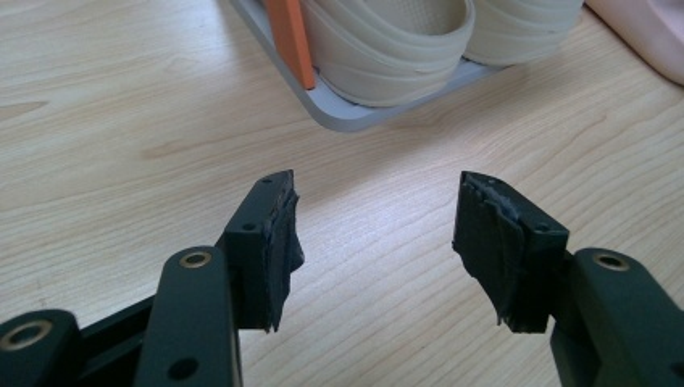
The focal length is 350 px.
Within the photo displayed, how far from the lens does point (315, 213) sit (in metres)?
0.185

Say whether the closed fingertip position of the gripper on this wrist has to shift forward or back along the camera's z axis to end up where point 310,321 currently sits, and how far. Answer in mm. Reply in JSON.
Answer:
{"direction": "forward", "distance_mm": 48}

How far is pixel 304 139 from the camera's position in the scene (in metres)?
0.207

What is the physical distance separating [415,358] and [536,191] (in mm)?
132

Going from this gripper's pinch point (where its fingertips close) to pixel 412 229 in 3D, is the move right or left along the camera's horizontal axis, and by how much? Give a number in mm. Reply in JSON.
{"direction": "right", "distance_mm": 28}

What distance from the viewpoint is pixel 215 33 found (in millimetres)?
236

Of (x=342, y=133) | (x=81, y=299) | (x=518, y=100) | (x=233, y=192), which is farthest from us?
(x=518, y=100)

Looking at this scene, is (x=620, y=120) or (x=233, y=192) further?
(x=620, y=120)

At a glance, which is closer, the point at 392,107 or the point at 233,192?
the point at 233,192

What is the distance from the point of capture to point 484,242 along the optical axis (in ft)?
0.296

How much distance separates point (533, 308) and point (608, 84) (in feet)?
0.972

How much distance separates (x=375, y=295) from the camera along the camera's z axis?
0.557ft

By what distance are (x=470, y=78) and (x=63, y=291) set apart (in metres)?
0.264

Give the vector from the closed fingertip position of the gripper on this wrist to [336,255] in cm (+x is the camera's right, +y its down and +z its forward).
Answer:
(-1.3, 2.9, 6.5)

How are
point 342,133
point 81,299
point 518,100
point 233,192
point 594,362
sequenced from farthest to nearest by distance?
point 518,100
point 342,133
point 233,192
point 81,299
point 594,362

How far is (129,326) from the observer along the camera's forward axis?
66 millimetres

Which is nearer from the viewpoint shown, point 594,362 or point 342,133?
point 594,362

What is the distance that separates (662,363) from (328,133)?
0.183 meters

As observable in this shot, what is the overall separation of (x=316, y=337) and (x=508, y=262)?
104 millimetres

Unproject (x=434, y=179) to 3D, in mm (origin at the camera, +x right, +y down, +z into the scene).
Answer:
(55, -8, 209)

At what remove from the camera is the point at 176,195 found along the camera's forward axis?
0.579 ft

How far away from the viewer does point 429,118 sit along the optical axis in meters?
0.232

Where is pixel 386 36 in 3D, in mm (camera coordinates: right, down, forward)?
(22, -78, 173)

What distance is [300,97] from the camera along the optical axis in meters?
0.217

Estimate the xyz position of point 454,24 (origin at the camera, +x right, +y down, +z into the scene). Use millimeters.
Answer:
(63, -95, 196)

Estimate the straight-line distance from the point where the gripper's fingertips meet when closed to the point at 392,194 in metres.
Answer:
0.090

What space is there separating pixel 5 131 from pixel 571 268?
24.7 centimetres
